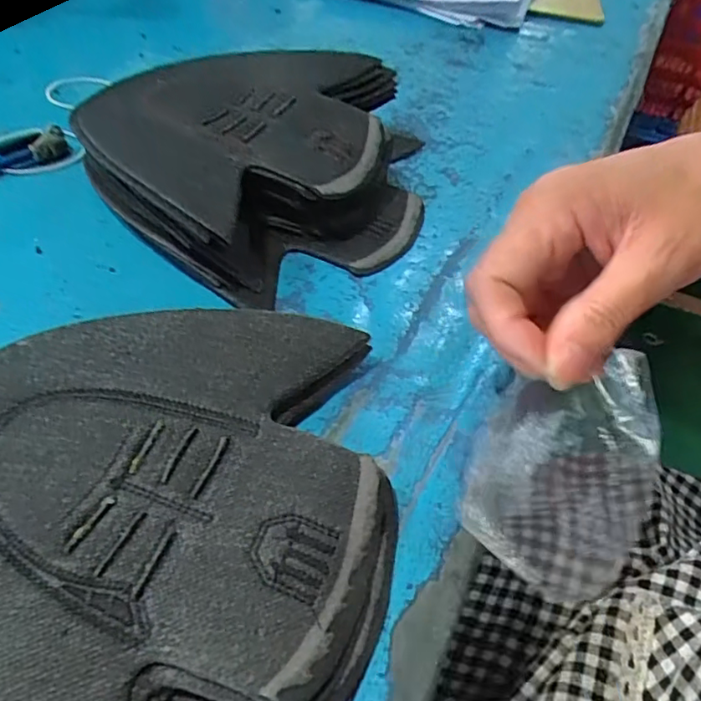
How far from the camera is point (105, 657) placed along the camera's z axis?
16.5cm

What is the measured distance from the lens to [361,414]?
0.248 m

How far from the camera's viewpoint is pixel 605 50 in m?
0.531

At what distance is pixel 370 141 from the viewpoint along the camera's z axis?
33.5cm

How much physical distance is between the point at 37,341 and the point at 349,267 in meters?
0.151

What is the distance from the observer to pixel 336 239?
317 millimetres

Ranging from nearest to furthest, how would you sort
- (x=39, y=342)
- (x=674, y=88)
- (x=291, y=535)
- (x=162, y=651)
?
(x=162, y=651) < (x=291, y=535) < (x=39, y=342) < (x=674, y=88)

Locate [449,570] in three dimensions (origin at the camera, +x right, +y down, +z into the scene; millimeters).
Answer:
(36, 79, 207)

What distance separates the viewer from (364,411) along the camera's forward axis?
0.249 metres

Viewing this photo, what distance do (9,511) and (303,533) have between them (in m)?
0.097

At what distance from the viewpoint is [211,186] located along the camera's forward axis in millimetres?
282

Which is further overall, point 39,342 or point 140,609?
point 39,342

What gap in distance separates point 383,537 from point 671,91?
129.1 cm

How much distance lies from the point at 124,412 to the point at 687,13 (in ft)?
4.170

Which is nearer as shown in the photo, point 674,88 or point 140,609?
point 140,609

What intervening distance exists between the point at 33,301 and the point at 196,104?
5.67 inches

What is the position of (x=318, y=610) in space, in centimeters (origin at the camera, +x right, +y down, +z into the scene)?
(-1.0, 8.2, 18.2)

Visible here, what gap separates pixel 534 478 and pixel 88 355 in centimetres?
26.2

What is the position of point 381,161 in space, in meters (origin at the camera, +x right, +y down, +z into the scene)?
(0.018, -0.109, 0.334)

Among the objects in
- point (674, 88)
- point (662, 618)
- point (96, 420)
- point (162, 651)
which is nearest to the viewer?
point (162, 651)

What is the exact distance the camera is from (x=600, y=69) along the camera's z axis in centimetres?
51.0

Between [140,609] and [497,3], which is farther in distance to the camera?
[497,3]

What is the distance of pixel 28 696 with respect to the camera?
0.156 m
